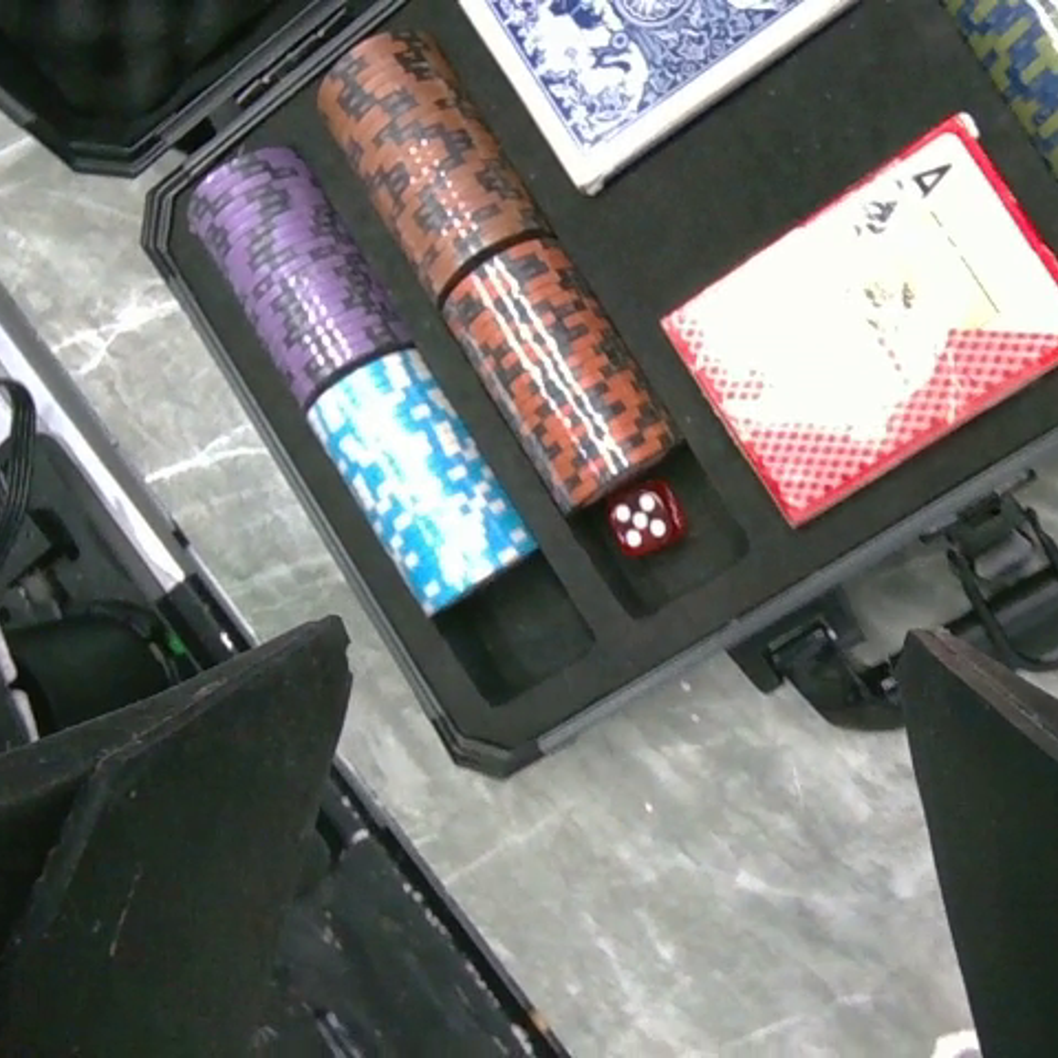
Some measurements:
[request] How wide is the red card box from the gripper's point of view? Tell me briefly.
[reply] About 89 mm, judging by the image.
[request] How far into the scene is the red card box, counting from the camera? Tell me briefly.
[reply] The depth is 241 mm.
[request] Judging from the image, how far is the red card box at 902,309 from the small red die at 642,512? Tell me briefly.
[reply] About 89 mm apart.
